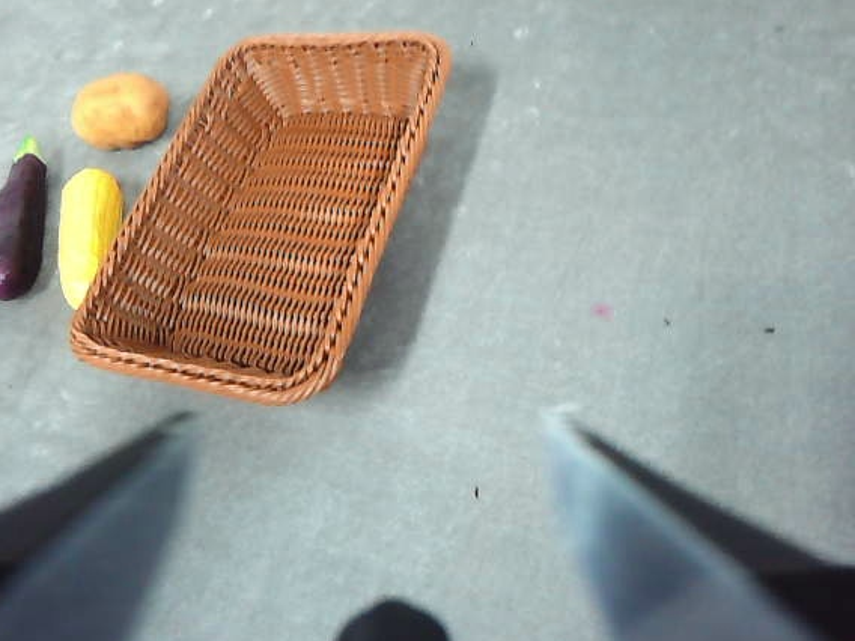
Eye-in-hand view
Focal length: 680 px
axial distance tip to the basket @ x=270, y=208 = 15.2 in
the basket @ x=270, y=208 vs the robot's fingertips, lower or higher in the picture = higher
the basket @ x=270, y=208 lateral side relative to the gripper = left
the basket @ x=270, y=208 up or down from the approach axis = down
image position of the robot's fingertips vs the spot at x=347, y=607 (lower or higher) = higher
